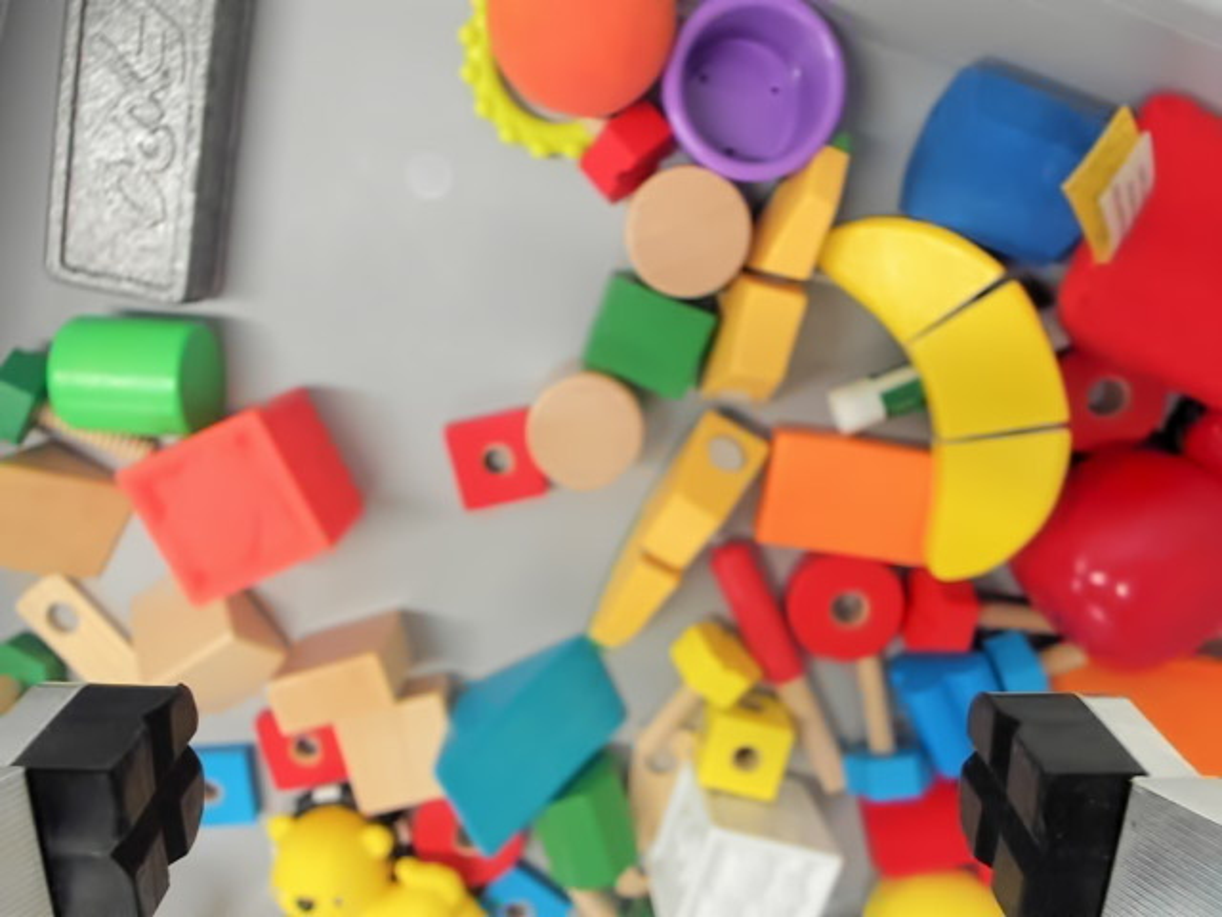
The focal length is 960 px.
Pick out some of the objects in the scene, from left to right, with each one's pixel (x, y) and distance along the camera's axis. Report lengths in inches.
1. orange rectangular block: [63, 512]; 14.7 in
2. green cylinder block: [126, 375]; 13.4 in
3. orange rectangular block: [226, 650]; 14.9 in
4. red cube block: [256, 493]; 13.4 in
5. red cube block: [314, 759]; 16.2 in
6. yellow bear figurine: [327, 860]; 15.5 in
7. orange rectangular block: [335, 675]; 14.4 in
8. orange rectangular block: [390, 755]; 15.7 in
9. teal wooden block: [518, 734]; 14.9 in
10. round wooden disc: [585, 430]; 13.6 in
11. red cube block: [634, 142]; 12.9 in
12. teal wooden block: [646, 339]; 13.7 in
13. round wooden disc: [688, 230]; 12.9 in
14. purple toy cup: [753, 90]; 13.9 in
15. orange rectangular block: [829, 493]; 14.7 in
16. yellow curved block: [909, 274]; 13.4 in
17. yellow curved block: [991, 497]; 13.5 in
18. yellow curved block: [991, 367]; 13.2 in

